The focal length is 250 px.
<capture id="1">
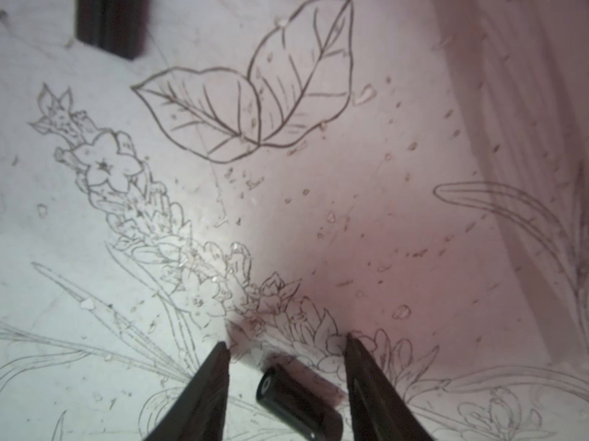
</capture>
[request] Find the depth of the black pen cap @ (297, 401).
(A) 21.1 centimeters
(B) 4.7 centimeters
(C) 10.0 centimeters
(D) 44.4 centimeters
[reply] C
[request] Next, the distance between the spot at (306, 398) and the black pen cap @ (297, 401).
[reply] 0.4 centimeters
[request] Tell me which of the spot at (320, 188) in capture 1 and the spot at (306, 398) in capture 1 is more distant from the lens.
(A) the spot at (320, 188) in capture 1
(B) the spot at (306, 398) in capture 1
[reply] B
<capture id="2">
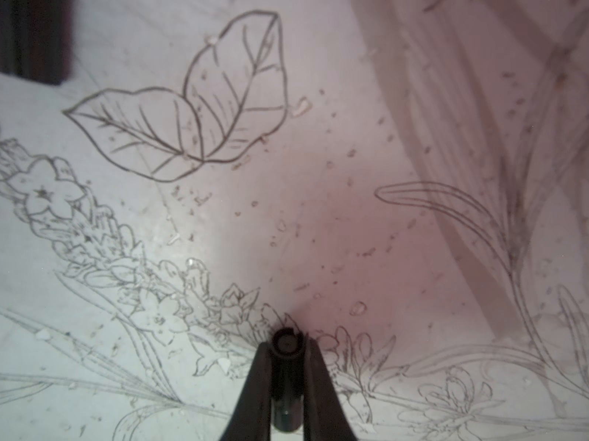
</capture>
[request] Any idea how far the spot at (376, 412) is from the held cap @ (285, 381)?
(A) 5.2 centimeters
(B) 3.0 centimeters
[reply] A
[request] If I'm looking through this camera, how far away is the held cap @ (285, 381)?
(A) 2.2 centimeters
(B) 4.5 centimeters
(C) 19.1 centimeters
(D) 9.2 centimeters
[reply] D
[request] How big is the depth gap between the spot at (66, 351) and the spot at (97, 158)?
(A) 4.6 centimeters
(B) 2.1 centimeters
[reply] B
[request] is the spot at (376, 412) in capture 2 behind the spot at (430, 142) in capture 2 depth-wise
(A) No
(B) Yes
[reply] B
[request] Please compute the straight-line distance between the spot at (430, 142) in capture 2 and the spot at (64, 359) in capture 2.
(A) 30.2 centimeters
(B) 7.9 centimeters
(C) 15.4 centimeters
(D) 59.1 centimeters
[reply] C
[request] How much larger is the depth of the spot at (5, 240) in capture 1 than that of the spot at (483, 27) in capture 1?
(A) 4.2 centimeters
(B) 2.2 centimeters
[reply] B
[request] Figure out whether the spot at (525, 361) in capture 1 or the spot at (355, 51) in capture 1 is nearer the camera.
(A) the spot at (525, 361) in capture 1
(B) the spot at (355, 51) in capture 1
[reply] B
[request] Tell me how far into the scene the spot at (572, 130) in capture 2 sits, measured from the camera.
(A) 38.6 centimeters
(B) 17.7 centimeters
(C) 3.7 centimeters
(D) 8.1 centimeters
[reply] D
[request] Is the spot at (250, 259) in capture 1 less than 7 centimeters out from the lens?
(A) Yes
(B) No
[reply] B
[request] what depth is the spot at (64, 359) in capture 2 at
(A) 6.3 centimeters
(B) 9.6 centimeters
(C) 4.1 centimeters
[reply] B
